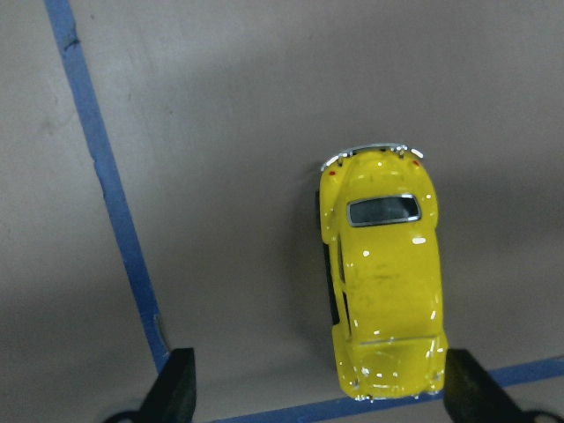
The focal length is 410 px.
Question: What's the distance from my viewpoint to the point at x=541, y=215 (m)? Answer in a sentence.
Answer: I'd estimate 0.177 meters.

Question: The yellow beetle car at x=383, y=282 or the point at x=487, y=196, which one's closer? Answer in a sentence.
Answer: The yellow beetle car at x=383, y=282 is nearer the lens.

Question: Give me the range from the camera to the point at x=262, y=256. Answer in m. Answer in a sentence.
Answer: It's roughly 0.187 meters from the lens.

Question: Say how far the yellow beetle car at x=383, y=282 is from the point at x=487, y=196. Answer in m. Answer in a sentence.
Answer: It's about 0.065 meters.

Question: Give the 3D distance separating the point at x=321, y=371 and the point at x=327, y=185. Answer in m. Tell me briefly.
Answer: Somewhere around 0.093 meters.

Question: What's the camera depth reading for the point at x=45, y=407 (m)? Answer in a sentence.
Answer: That's 0.207 meters.

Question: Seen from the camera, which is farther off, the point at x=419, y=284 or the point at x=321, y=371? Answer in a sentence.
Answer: The point at x=321, y=371 is deeper.

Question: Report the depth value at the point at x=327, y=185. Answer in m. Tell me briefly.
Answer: Somewhere near 0.162 meters.

